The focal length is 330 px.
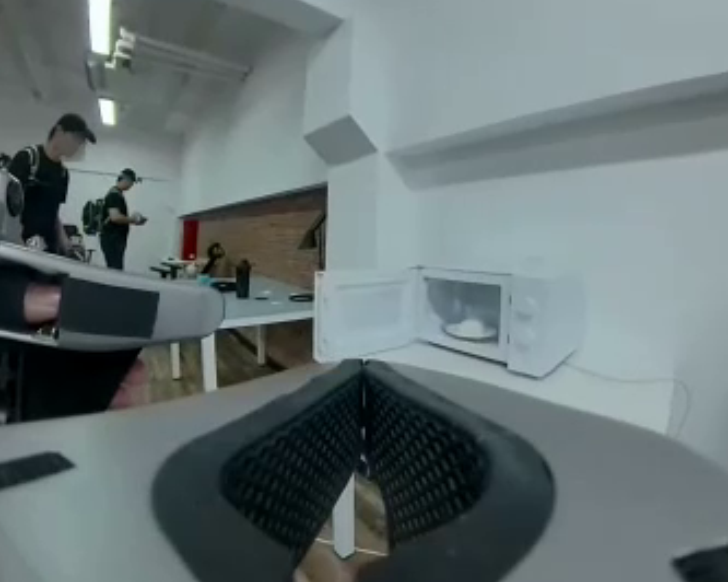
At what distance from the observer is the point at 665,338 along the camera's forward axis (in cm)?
75.1

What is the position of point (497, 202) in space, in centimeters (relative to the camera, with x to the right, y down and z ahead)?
(48.2, -30.1, 110.4)

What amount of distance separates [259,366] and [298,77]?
2.299 metres

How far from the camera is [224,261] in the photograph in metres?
3.595

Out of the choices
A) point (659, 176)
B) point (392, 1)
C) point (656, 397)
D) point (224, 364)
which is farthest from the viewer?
point (224, 364)

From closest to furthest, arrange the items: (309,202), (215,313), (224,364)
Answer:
1. (215,313)
2. (309,202)
3. (224,364)

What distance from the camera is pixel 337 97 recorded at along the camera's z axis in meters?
1.243

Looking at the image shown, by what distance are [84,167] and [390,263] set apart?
5.860 m

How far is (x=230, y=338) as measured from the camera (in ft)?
11.425

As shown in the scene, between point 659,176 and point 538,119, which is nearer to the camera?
point 659,176

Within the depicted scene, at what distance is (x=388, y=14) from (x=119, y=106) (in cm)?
471.8

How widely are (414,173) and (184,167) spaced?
513.0 centimetres

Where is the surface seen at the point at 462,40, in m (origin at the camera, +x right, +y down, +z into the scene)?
(0.360, -0.876, 0.923)

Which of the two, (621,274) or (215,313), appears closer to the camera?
(215,313)

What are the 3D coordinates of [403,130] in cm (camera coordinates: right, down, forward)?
(15.9, -63.6, 120.6)

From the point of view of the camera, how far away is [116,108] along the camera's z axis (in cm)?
375.5

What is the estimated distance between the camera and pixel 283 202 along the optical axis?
247.4 centimetres

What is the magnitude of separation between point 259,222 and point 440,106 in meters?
2.171

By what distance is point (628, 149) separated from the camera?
73.8 centimetres

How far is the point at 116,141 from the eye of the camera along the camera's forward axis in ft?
14.588

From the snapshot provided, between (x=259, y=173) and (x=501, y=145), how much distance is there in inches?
79.55

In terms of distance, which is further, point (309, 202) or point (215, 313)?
point (309, 202)

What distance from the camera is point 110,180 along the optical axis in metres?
4.642
